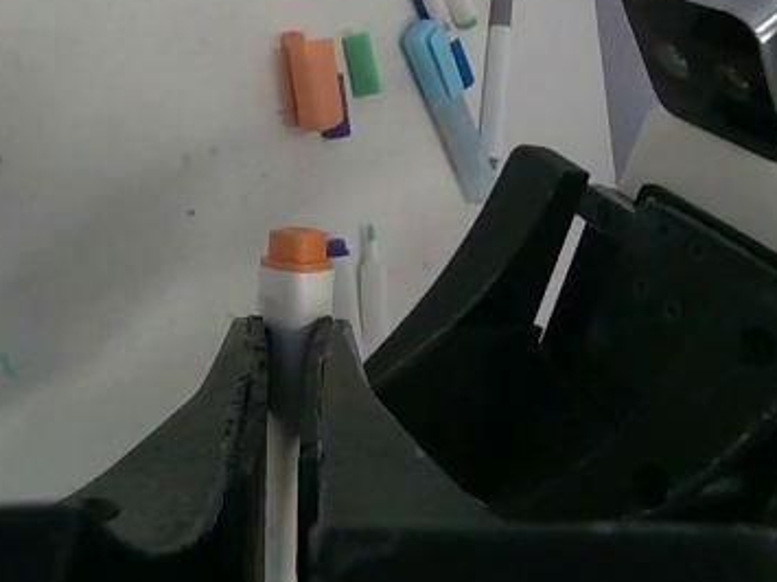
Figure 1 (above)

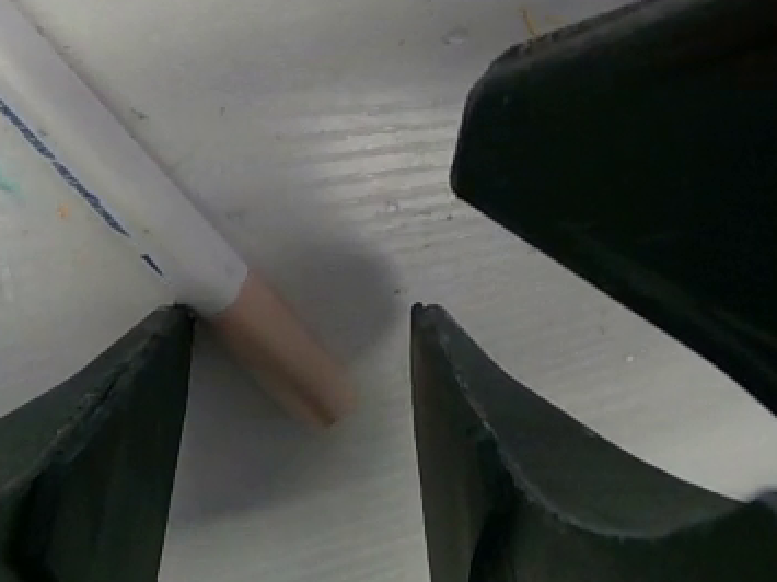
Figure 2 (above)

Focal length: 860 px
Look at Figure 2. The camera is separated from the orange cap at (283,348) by 152 mm.
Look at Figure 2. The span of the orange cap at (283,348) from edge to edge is 13 mm.
